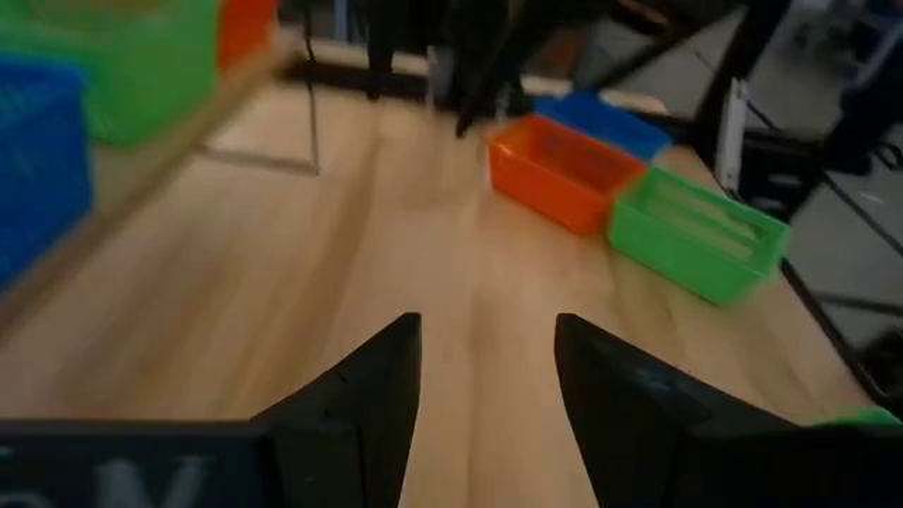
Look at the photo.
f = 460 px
Q1. The blue basket seen at (45,181) is the target. Which way does the orange basket seen at (562,182) have to move in the image to reach it, right or left?
(A) left (B) right
A1. (A) left

Q2. Left or right: which way does the blue basket seen at (45,181) travel to reach the green basket seen at (663,239) in this shot?
(A) right (B) left
A2. (A) right

Q3. would the green basket seen at (663,239) travel farther from the camera or closer to it on its way to the blue basket seen at (45,181)?
(A) closer (B) farther
A3. (A) closer

Q4. Would moving the gripper ahead by 27 inches leave its fingertips short of the orange basket seen at (562,182)?
(A) No (B) Yes
A4. (A) No

